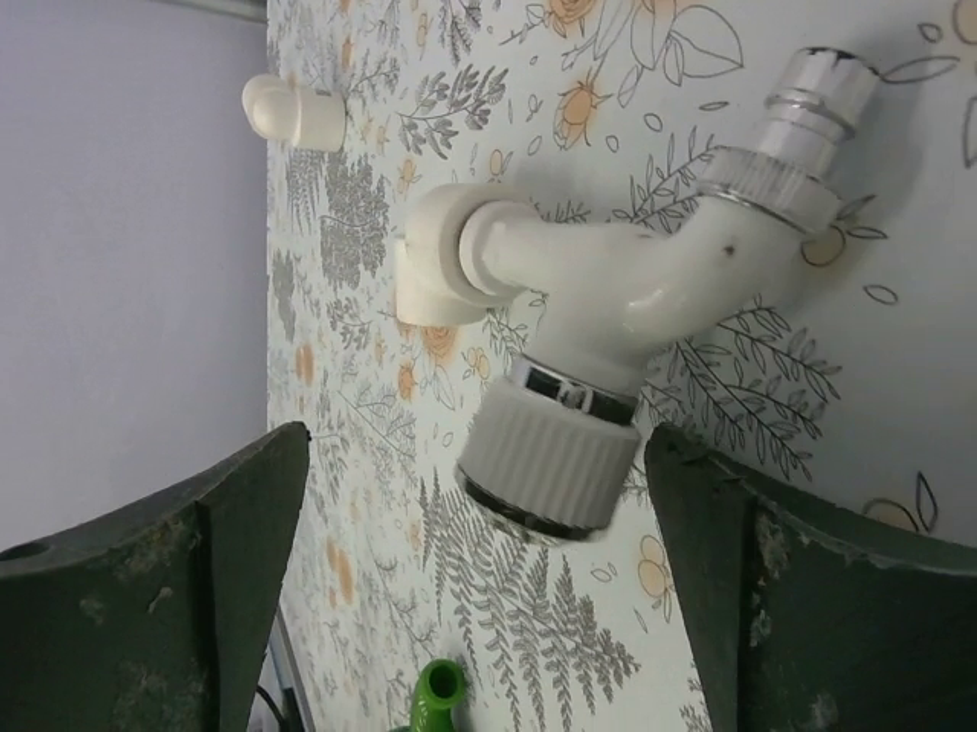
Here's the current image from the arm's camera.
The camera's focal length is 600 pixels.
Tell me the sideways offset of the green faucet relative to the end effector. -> Left by 1.9 cm.
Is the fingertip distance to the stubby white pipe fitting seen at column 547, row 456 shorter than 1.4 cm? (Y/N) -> N.
